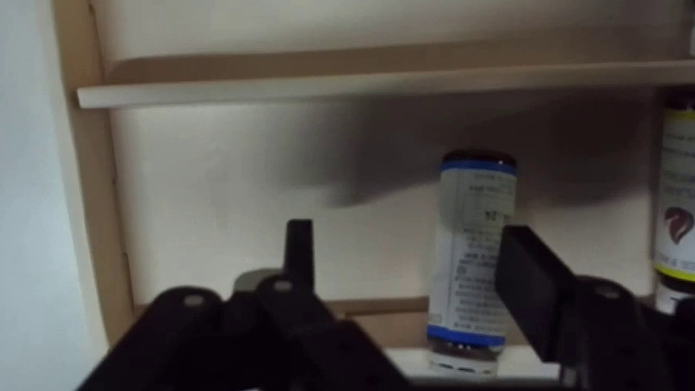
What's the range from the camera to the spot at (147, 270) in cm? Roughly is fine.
Approximately 21 cm
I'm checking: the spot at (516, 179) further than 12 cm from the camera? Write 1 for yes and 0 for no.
1
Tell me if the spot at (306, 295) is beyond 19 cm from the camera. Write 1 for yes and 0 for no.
0
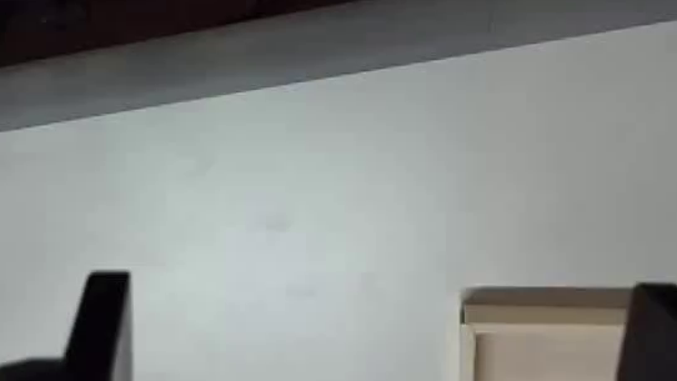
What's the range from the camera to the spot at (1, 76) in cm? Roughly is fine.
Approximately 49 cm
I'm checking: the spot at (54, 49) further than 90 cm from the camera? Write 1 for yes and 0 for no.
0
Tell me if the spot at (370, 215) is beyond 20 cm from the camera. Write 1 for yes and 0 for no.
1
